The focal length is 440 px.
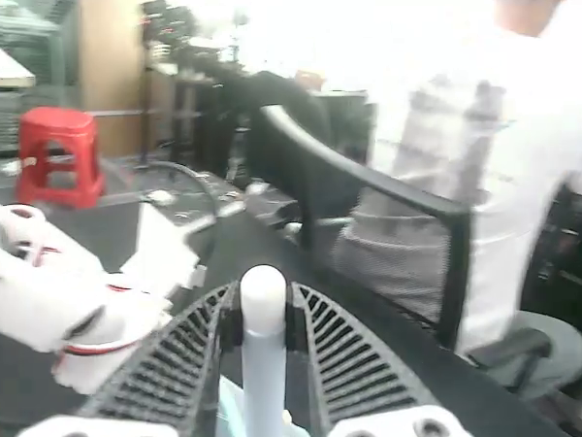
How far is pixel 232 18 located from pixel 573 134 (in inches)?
90.47

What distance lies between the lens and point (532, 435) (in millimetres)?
478

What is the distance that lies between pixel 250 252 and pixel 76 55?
2.223 metres

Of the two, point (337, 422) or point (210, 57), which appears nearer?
point (337, 422)

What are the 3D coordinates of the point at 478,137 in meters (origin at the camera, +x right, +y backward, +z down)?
(0.256, -0.601, -0.110)

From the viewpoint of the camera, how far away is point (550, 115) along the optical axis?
559 millimetres

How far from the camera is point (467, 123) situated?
2.003ft

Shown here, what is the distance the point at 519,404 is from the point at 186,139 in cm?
235.2

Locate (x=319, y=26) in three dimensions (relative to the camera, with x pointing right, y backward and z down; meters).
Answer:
(0.154, -2.379, -1.033)

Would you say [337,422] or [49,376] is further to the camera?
[49,376]

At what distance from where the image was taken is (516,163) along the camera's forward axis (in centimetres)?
58.7

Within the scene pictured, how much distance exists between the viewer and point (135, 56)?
2.450 meters

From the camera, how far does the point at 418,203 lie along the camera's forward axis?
0.612 meters

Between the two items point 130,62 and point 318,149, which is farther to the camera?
point 130,62

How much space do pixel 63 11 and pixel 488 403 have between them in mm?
2610

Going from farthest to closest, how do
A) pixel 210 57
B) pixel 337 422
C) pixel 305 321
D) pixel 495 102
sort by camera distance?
pixel 210 57
pixel 495 102
pixel 305 321
pixel 337 422

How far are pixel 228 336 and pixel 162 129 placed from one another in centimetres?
273.4

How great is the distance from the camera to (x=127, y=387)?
0.086m

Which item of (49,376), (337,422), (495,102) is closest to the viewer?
(337,422)

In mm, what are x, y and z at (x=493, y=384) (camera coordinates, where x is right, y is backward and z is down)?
(243, -532, 199)

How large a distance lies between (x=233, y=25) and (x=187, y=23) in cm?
26.1

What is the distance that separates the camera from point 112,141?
258.3 centimetres

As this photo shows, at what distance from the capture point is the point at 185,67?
7.956ft
